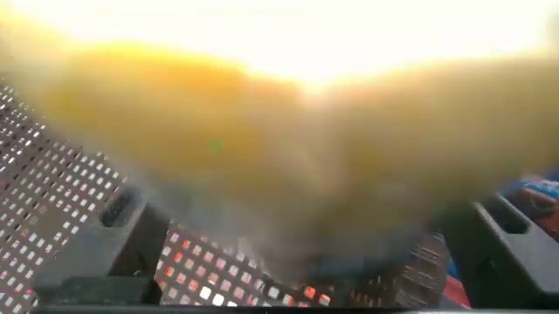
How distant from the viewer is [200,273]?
0.218 metres

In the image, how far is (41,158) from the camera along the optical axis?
0.293 metres

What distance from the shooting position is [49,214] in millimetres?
262

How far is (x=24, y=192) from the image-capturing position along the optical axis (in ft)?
0.911

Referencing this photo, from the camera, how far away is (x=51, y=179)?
27.8cm

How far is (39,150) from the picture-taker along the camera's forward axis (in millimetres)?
300

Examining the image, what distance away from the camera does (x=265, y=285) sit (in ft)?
0.669

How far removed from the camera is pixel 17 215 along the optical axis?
26.7 centimetres

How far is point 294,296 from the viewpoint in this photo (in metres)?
0.195
